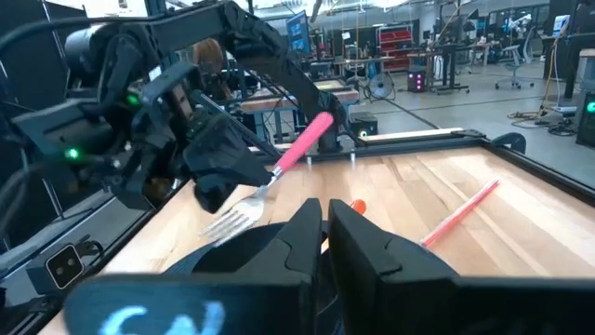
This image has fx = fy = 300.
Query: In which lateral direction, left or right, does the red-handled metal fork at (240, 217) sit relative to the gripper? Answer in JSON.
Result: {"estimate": "left"}
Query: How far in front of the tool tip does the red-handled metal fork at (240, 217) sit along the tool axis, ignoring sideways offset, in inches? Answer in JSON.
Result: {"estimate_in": 8.7}
